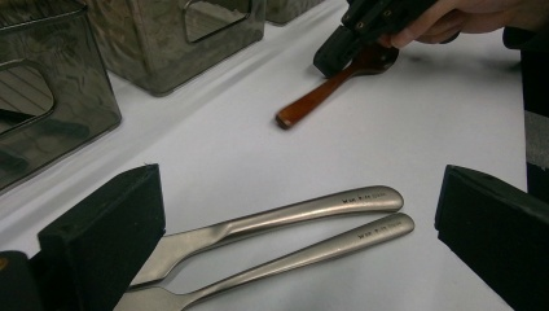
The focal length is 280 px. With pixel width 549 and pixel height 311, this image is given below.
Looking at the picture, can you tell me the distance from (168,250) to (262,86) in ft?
0.522

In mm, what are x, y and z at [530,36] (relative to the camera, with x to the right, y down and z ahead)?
(236, -110, 259)

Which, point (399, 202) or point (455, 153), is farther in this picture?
point (455, 153)

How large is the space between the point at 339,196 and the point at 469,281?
0.079 metres

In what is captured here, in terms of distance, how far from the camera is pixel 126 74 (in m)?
0.228

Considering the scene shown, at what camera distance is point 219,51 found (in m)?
0.256

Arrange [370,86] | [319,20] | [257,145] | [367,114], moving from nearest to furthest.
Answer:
[257,145] → [367,114] → [370,86] → [319,20]

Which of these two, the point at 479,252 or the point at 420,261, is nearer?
the point at 479,252

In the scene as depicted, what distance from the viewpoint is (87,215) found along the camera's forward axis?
6.2 centimetres

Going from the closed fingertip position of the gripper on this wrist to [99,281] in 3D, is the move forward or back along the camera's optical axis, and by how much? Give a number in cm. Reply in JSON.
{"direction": "back", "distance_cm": 5.1}

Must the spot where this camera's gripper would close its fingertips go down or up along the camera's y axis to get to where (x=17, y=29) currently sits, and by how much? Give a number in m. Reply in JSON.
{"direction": "up", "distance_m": 0.065}

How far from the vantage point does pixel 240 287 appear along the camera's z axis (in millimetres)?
134

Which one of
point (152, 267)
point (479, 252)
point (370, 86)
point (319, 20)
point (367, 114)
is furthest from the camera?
point (319, 20)

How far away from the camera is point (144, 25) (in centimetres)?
18.7

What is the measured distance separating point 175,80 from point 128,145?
0.228ft

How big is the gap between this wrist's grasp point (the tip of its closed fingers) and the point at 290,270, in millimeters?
57

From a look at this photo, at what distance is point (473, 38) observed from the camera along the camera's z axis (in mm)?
362

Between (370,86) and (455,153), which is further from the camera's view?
(370,86)

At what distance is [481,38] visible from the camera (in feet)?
1.194

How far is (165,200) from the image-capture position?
16.2 cm

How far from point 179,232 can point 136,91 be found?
0.136 m

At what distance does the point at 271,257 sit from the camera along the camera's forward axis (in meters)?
0.145

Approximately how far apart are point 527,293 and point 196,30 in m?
0.240

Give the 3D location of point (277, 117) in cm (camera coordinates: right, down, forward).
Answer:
(0.2, -2.9, 21.0)

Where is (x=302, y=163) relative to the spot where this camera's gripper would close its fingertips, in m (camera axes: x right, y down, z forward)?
(0.009, -0.002, 0.078)

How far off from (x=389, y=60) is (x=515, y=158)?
13.6cm

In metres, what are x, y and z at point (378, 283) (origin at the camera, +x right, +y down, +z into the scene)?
(0.053, 0.065, 0.142)
